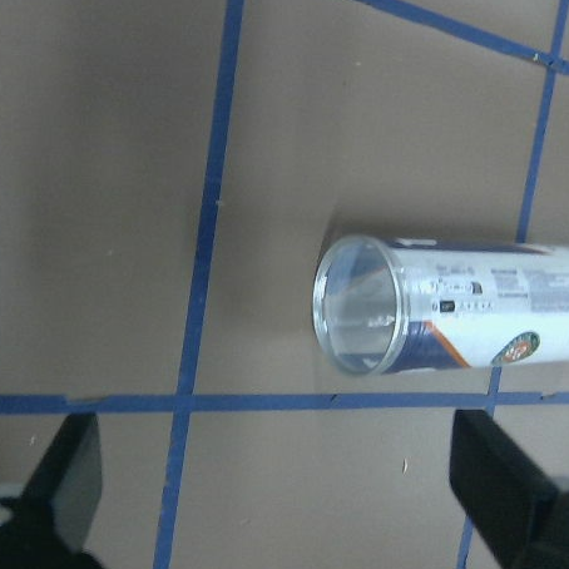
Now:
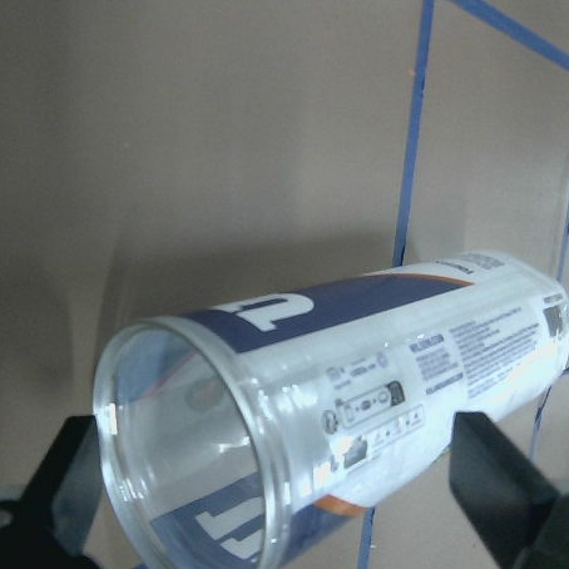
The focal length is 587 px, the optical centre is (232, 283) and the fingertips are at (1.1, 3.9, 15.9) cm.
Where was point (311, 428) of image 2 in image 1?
[424, 287]
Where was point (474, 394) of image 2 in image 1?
[536, 310]
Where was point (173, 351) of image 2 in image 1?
[361, 258]
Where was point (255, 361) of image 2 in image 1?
[400, 253]
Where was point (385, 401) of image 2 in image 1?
[469, 289]
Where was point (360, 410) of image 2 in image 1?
[452, 288]
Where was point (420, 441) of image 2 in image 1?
[491, 320]
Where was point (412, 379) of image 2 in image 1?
[489, 285]
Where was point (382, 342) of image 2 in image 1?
[473, 263]
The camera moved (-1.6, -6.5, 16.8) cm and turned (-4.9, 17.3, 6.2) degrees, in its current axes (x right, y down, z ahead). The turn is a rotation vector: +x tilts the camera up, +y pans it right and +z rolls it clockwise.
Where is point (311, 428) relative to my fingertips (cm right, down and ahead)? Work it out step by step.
Match in image 1: (424, 287)
Lens distortion: small
With the camera's turn undone = (424, 287) rotated by (4.9, -17.3, -6.2) degrees = (238, 227)
Shift in y = 227 - 428 = -201 px
Pixels from centre = 227 - 283 = -56 px
Depth = (focal length * move down - pixels from centre * move ahead) / shift = (587 * (-6.5) - (-56) * 16.8) / (-201) = (-3815.5 - (-940.8)) / (-201) = -2874.7 / (-201) = 14.3 cm
Right of the camera = (x - centre x) * depth / focal length = (311 - 232) * 14.3 / 587 = 1.9 cm
Down from the camera = (y - centre y) * depth / focal length = (428 - 283) * 14.3 / 587 = 3.5 cm
From the fingertips = (right, down, depth) - fingertips = (1.9, 3.5, 14.3) - (1.1, 3.9, 15.9) = (0.8, -0.4, -1.6) cm
Would the fingertips close on that exact spot? yes
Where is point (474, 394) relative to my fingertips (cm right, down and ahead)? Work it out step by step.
Match in image 1: (536, 310)
Lens distortion: small
With the camera's turn undone = (536, 310) rotated by (4.9, -17.3, -6.2) degrees = (335, 239)
Shift in y = 239 - 394 = -155 px
Pixels from centre = 239 - 283 = -44 px
Depth = (focal length * move down - pixels from centre * move ahead) / shift = (587 * (-6.5) - (-44) * 16.8) / (-155) = (-3815.5 - (-739.2)) / (-155) = -3076.3 / (-155) = 19.8 cm
Right of the camera = (x - centre x) * depth / focal length = (474 - 232) * 19.8 / 587 = 8.2 cm
Down from the camera = (y - centre y) * depth / focal length = (394 - 283) * 19.8 / 587 = 3.7 cm
From the fingertips = (right, down, depth) - fingertips = (8.2, 3.7, 19.8) - (1.1, 3.9, 15.9) = (7.1, -0.2, 3.9) cm
Would the fingertips close on that exact spot? no
